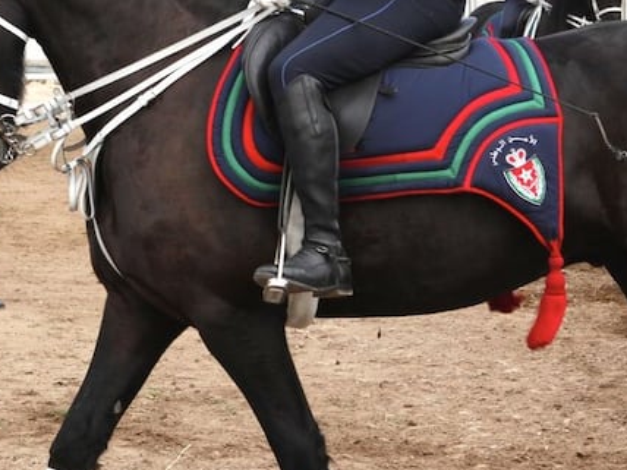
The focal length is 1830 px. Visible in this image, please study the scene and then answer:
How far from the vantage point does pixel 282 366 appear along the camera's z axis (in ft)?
17.6

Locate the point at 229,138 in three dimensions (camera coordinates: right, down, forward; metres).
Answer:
(-0.24, -0.28, 5.27)

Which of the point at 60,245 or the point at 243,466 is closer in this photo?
the point at 243,466

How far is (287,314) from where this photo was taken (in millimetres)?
5389

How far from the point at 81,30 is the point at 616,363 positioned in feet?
16.1

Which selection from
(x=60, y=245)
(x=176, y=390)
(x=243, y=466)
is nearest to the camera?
(x=243, y=466)

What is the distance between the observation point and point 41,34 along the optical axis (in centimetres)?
552

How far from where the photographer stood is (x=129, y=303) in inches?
214

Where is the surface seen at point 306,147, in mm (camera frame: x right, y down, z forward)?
(-18, -245, 5094)

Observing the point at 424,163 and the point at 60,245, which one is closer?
the point at 424,163

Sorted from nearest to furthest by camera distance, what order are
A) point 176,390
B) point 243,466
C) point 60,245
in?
point 243,466, point 176,390, point 60,245

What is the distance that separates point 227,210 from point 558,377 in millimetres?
4444

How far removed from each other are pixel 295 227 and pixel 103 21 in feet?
2.93

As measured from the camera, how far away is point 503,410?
8593 millimetres

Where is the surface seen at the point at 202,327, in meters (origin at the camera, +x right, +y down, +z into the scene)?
(-0.32, 0.27, 5.29)

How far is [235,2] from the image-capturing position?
5526mm

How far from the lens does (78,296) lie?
12477 mm

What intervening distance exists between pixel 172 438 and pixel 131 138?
9.49ft

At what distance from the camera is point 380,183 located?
17.5 feet

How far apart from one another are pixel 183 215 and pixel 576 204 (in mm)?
1178

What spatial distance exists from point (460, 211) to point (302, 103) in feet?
2.04

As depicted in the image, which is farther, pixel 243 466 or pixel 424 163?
pixel 243 466

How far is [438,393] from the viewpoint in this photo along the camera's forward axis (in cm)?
900
